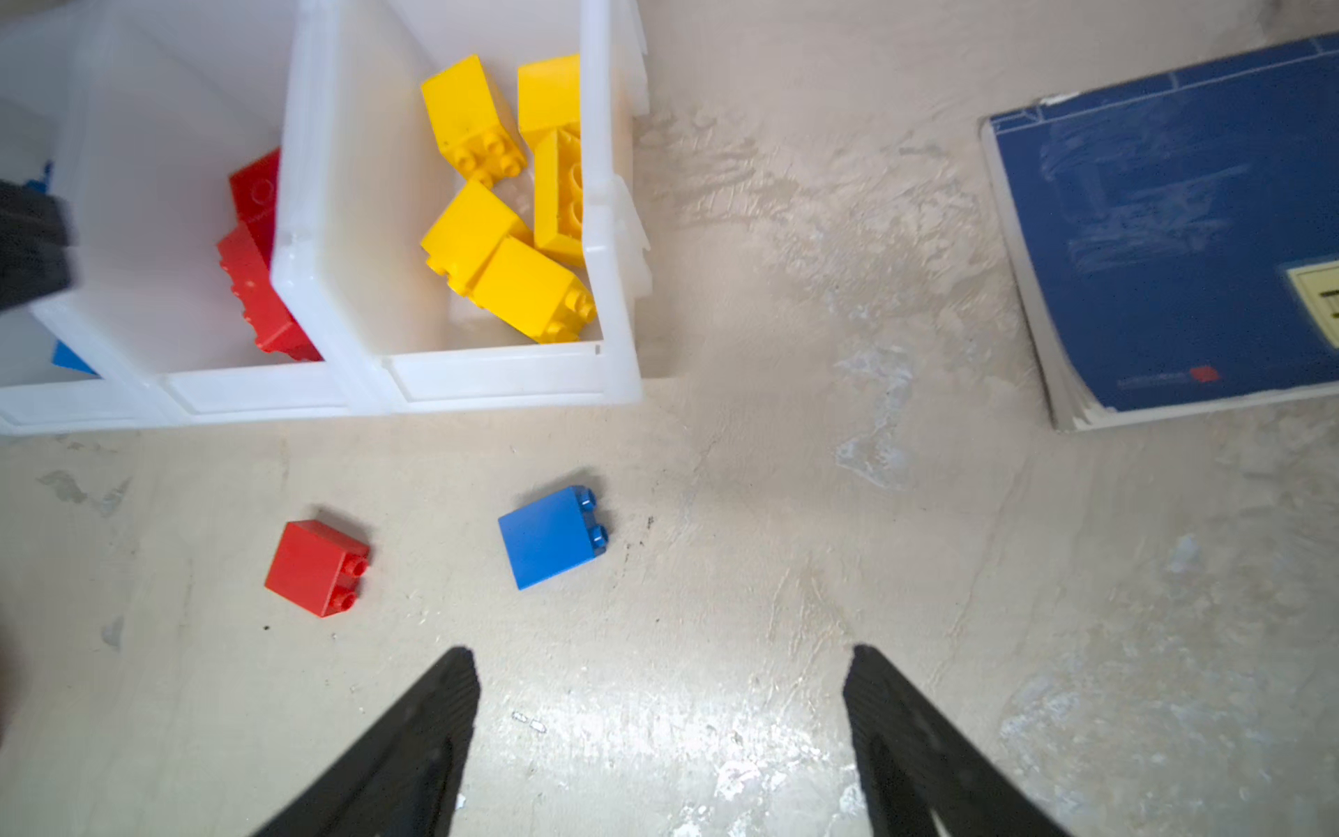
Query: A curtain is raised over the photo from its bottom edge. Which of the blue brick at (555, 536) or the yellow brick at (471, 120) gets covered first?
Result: the blue brick
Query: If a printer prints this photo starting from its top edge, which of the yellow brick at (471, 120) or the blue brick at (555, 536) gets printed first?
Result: the yellow brick
